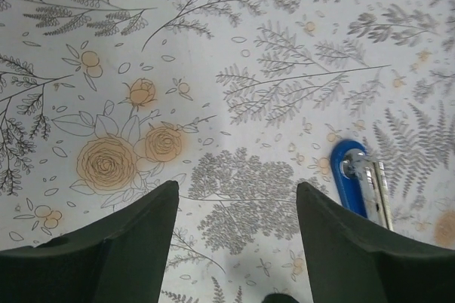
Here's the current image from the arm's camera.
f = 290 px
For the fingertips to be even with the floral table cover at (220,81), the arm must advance 10.4 centimetres.
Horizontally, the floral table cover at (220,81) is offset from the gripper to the left.
